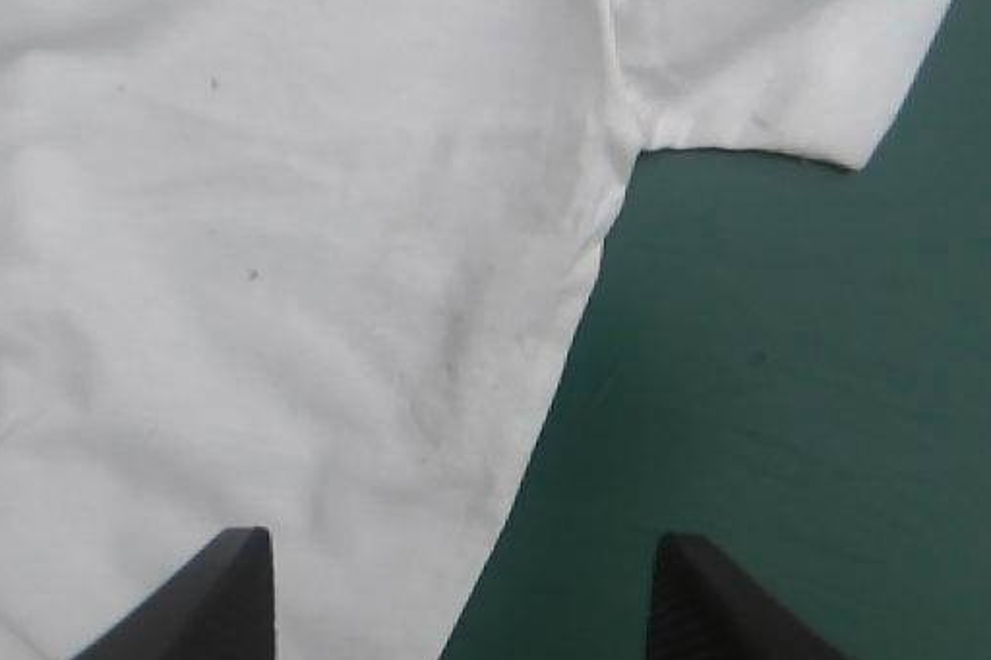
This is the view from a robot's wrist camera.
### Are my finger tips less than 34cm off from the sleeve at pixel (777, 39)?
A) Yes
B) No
A)

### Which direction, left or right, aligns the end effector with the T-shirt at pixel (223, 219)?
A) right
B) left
B)

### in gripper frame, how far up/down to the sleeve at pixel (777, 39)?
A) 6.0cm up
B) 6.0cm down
A)

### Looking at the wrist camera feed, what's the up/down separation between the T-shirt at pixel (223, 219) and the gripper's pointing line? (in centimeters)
1.4cm up

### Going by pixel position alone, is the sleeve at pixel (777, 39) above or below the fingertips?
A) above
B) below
A)

